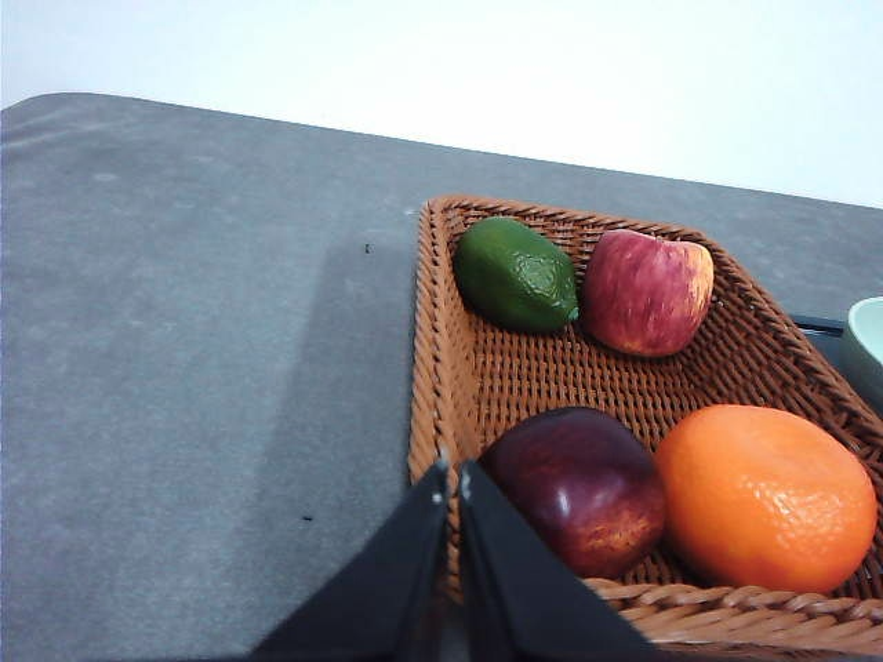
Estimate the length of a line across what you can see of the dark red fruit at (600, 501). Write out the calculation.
Actual span ~ 5.8 cm
Edge pixels: (528, 418), (645, 553)
Span in the image = sqrt((645 - 528)**2 + (553 - 418)**2) = 179 px
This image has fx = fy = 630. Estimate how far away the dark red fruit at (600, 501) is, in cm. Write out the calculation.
Depth = focal length * actual span / span in the image = 630 * 5.8 / 179 = 20.4 cm
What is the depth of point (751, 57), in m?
0.67
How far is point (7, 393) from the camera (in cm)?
28.5
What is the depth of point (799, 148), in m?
0.72
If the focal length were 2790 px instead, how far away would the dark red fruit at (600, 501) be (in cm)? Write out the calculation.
Depth = focal length * actual span / span in the image = 2790 * 5.8 / 179 = 90.4 cm
